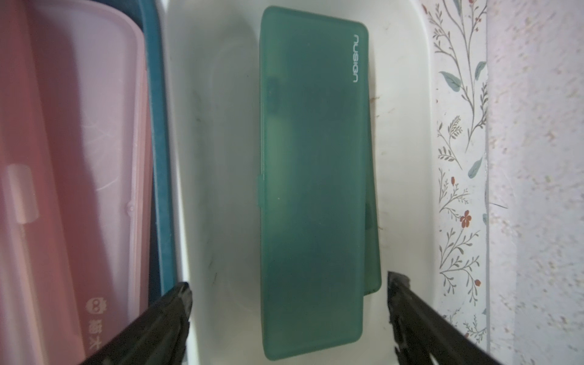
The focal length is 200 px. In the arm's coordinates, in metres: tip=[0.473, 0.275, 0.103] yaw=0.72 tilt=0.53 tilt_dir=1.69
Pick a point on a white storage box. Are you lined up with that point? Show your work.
White storage box: at (215, 157)
Going straight down, the gripper lands at: (272, 260)
Gap right in the picture ≈ -0.035 m
Gap up in the picture ≈ 0.063 m
Picture right, in the arm's axes = (cos(yaw), sin(yaw)) = (cos(0.72), sin(0.72)) = (0.752, 0.659)
Picture up, in the arm's axes = (-sin(yaw), cos(yaw)) = (-0.659, 0.752)
Move = gap right * picture right + gap up * picture up = -0.035 * (0.752, 0.659) + 0.063 * (-0.659, 0.752) = (-0.068, 0.024) m
New position = tip + move = (0.473, 0.275) + (-0.068, 0.024) = (0.405, 0.299) m
Distance to move = sqrt((-0.068)^2 + 0.024^2) = 0.072 m
Lined up (within 0.02 m)? 0.072 >= 0.02, so no
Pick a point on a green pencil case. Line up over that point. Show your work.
Green pencil case: at (313, 176)
Going straight down, the gripper lands at: (272, 260)
Gap right in the picture ≈ 0.027 m
Gap up in the picture ≈ 0.051 m
Picture right, in the arm's axes = (cos(yaw), sin(yaw)) = (cos(0.72), sin(0.72)) = (0.752, 0.659)
Picture up, in the arm's axes = (-sin(yaw), cos(yaw)) = (-0.659, 0.752)
Move = gap right * picture right + gap up * picture up = 0.027 * (0.752, 0.659) + 0.051 * (-0.659, 0.752) = (-0.013, 0.056) m
New position = tip + move = (0.473, 0.275) + (-0.013, 0.056) = (0.460, 0.331) m
Distance to move = sqrt((-0.013)^2 + 0.056^2) = 0.057 m
Lined up before the move (within 0.02 m)? 0.057 >= 0.02, so no
